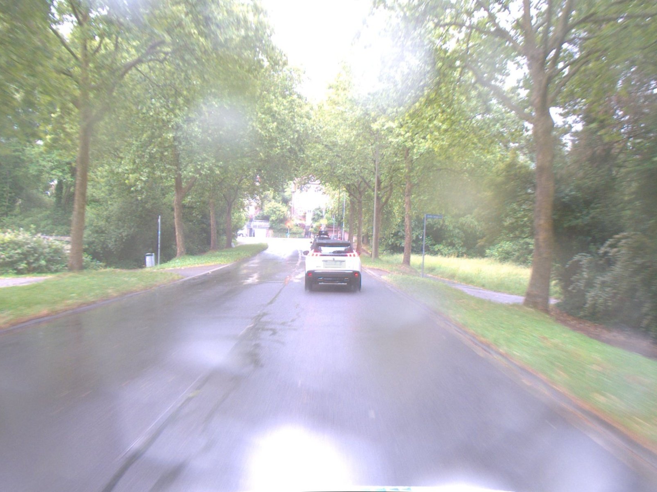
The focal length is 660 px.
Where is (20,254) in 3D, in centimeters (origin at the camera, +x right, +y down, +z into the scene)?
(-1720, 47, 3777)

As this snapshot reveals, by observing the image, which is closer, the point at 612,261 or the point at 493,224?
the point at 612,261

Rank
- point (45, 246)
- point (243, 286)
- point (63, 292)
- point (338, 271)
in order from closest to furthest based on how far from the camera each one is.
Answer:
1. point (63, 292)
2. point (338, 271)
3. point (243, 286)
4. point (45, 246)

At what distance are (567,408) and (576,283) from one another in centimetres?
2225

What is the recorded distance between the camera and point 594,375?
7.02m

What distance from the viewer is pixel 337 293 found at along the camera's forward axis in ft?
64.0

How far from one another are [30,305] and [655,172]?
46.1 feet

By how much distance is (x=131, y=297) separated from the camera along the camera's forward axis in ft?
60.4

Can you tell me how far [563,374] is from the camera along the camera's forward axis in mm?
7213

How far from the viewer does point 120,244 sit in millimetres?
47197

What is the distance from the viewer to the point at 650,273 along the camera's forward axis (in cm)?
1927

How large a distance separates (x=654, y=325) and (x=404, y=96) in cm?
1004

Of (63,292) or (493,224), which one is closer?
(63,292)

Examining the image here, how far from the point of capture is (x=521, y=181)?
27.1m

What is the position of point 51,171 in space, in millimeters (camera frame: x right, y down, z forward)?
(-23356, -6055, 56930)

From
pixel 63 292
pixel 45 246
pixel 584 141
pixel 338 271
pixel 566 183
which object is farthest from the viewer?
pixel 45 246

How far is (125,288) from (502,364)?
12.6m

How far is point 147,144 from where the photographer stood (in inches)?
1719

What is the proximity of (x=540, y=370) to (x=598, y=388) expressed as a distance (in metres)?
1.35

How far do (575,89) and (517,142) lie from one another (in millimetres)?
3117

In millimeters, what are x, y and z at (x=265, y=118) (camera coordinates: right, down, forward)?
(-3754, -7330, 39960)

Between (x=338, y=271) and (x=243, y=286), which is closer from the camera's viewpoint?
(x=338, y=271)

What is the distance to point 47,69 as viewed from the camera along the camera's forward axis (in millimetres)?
15812
